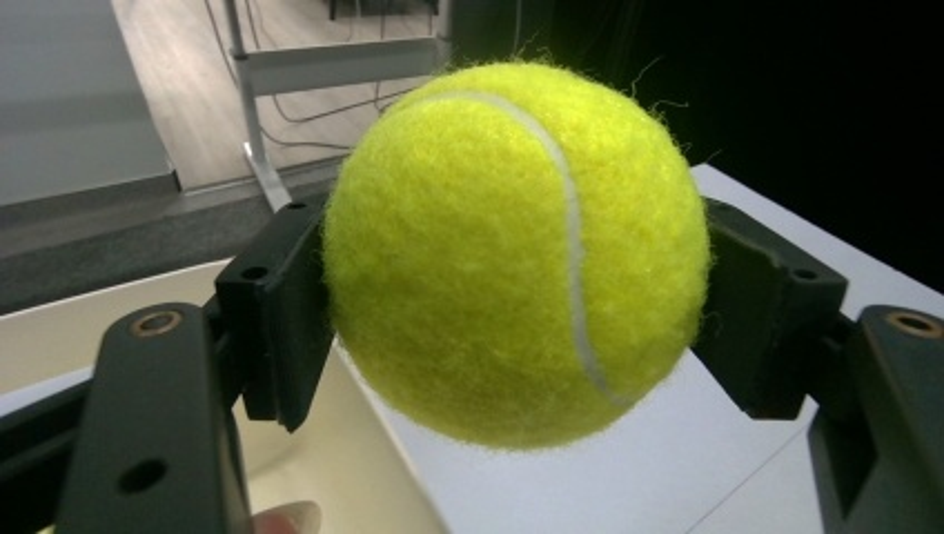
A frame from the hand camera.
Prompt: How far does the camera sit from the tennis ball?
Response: Roughly 7.2 cm.

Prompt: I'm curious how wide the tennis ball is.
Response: 7.1 cm, roughly.

